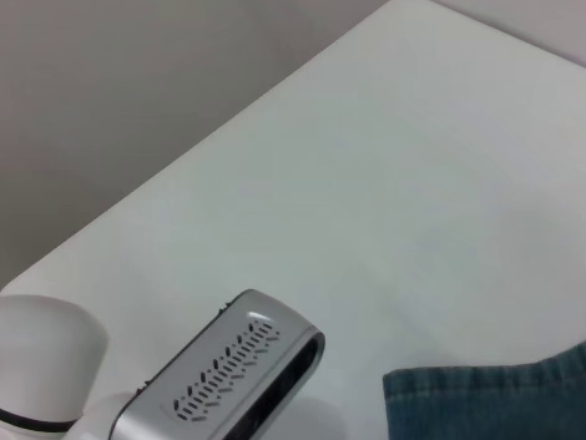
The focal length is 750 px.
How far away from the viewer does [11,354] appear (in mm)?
400

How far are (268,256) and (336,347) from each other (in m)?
0.134

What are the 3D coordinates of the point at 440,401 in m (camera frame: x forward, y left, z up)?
(0.479, -0.095, -0.117)

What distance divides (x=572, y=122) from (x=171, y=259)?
1.256 ft

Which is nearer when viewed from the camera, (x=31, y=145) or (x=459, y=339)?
(x=459, y=339)

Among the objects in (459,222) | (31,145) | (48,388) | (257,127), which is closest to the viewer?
(48,388)

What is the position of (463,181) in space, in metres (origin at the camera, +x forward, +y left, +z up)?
(0.612, -0.139, 0.032)

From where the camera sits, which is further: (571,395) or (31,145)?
(31,145)

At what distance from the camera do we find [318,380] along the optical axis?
546 millimetres

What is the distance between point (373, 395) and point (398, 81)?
1.157 feet

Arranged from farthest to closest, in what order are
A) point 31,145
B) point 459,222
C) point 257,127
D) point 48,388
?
point 31,145
point 257,127
point 459,222
point 48,388

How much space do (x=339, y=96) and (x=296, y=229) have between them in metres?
0.180

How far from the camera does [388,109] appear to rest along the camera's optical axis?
2.388 ft

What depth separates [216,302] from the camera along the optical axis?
658mm

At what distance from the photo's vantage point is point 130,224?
2.652 ft

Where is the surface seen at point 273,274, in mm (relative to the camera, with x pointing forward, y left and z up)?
(646, 17, -47)

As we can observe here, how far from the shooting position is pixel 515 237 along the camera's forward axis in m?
0.547

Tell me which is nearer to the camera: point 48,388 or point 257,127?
point 48,388

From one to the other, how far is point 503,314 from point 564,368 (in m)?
0.059

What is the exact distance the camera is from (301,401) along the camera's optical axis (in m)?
0.542

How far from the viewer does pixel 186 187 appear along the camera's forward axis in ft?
2.640

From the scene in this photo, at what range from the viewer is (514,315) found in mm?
503

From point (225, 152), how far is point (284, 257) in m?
0.202
